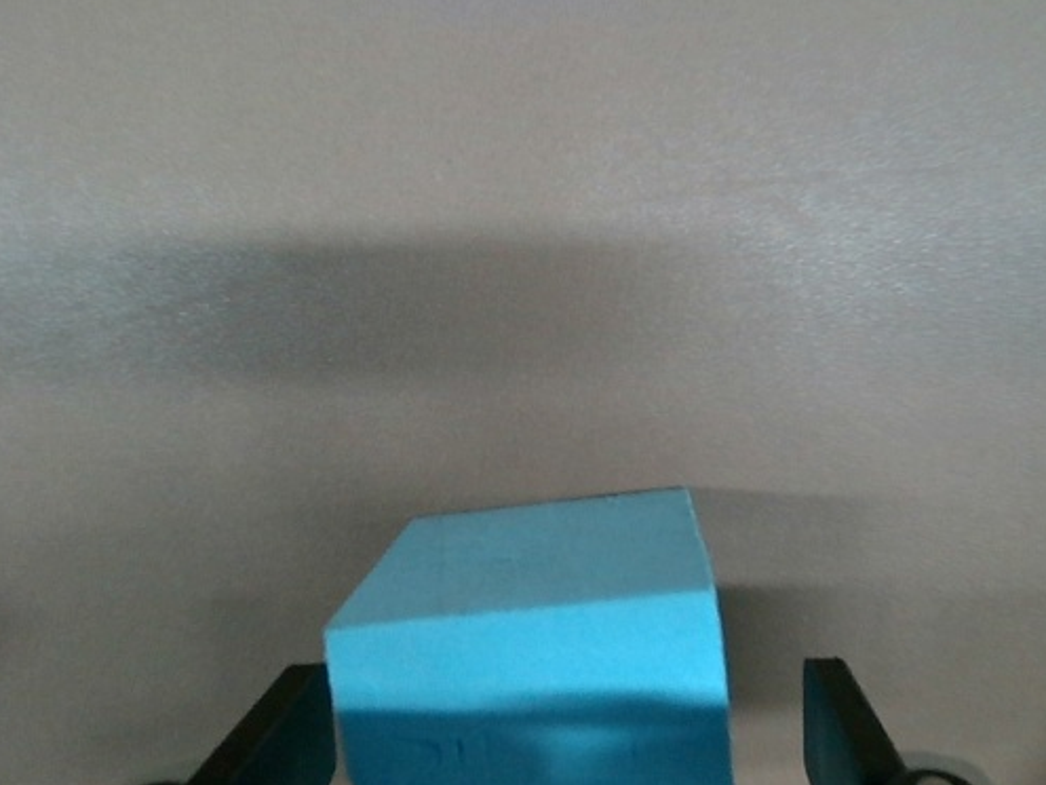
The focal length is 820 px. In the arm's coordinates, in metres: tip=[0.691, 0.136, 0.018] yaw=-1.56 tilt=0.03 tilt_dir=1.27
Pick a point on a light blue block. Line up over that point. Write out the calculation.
Light blue block: pixel (538, 699)
Spot straight below the gripper: (569, 672)
Offset right in the image ~ -0.001 m
Offset up in the image ~ 0.016 m (measured in the arm's xy plane; from this camera angle, the point appears below the landing spot)
Image right, in the arm's axes = (cos(yaw), sin(yaw)) = (cos(-1.56), sin(-1.56)) = (0.011, -1.000)
Image up, in the arm's axes = (-sin(yaw), cos(yaw)) = (1.000, 0.011)
Move = offset right * image right + offset up * image up = -0.001 * (0.011, -1.000) + 0.016 * (1.000, 0.011) = (0.016, 0.001) m
New position = tip + move = (0.691, 0.136) + (0.016, 0.001) = (0.707, 0.137) m
Distance to move = sqrt(0.016**2 + 0.001**2) = 0.016 m
Lined up before the move (within 0.02 m)? 0.016 < 0.02, so yes
